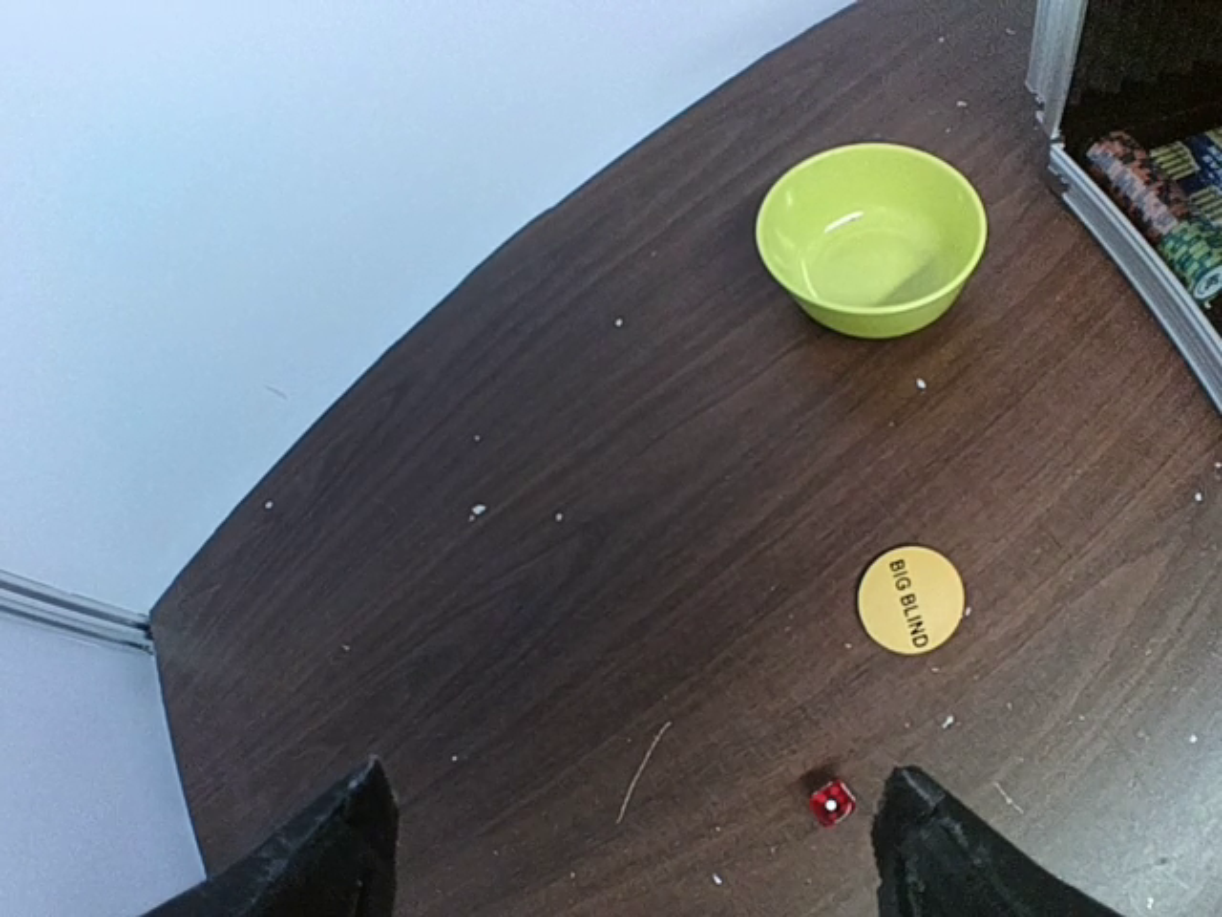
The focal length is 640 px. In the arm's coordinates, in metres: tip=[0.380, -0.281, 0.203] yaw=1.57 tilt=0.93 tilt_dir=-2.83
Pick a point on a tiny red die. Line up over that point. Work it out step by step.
Tiny red die: pixel (833, 803)
Where the gripper would land: (797, 776)
Offset right in the image: about 0.016 m
Offset up in the image: about -0.012 m
Image right, in the arm's axes = (cos(yaw), sin(yaw)) = (cos(1.57), sin(1.57)) = (0.001, 1.000)
Image up, in the arm's axes = (-sin(yaw), cos(yaw)) = (-1.000, 0.001)
Move = offset right * image right + offset up * image up = 0.016 * (0.001, 1.000) + (-0.012) * (-1.000, 0.001) = (0.012, 0.016) m
New position = tip + move = (0.380, -0.281) + (0.012, 0.016) = (0.392, -0.265) m
Length of the move = sqrt(0.012^2 + 0.016^2) = 0.02000 m
Already lined up (within 0.02 m)? 0.02000 >= 0.02, so no
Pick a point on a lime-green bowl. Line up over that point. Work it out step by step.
Lime-green bowl: pixel (871, 230)
Where the gripper would land: (797, 776)
Offset right in the image: about 0.073 m
Offset up in the image: about 0.270 m
Image right, in the arm's axes = (cos(yaw), sin(yaw)) = (cos(1.57), sin(1.57)) = (0.001, 1.000)
Image up, in the arm's axes = (-sin(yaw), cos(yaw)) = (-1.000, 0.001)
Move = offset right * image right + offset up * image up = 0.073 * (0.001, 1.000) + 0.270 * (-1.000, 0.001) = (-0.270, 0.073) m
New position = tip + move = (0.380, -0.281) + (-0.270, 0.073) = (0.110, -0.208) m
Length of the move = sqrt((-0.270)^2 + 0.073^2) = 0.280 m
Already lined up (within 0.02 m)? 0.280 >= 0.02, so no
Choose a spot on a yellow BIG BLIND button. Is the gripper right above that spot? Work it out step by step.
Yellow BIG BLIND button: pixel (909, 597)
Where the gripper would land: (797, 776)
Offset right in the image: about 0.054 m
Offset up in the image: about 0.074 m
Image right, in the arm's axes = (cos(yaw), sin(yaw)) = (cos(1.57), sin(1.57)) = (0.001, 1.000)
Image up, in the arm's axes = (-sin(yaw), cos(yaw)) = (-1.000, 0.001)
Move = offset right * image right + offset up * image up = 0.054 * (0.001, 1.000) + 0.074 * (-1.000, 0.001) = (-0.074, 0.054) m
New position = tip + move = (0.380, -0.281) + (-0.074, 0.054) = (0.306, -0.227) m
Length of the move = sqrt((-0.074)^2 + 0.054^2) = 0.092 m
Lined up (within 0.02 m)? 0.092 >= 0.02, so no
